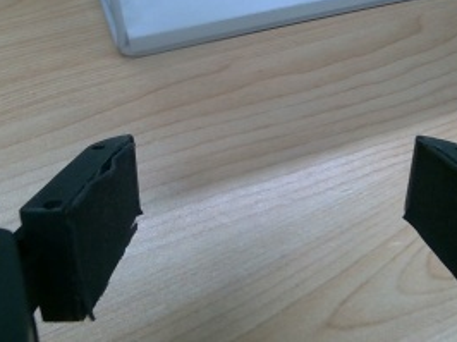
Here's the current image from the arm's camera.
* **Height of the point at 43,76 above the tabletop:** 0 inches.
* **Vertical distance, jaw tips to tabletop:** 2 inches.
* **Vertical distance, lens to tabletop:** 6 inches.
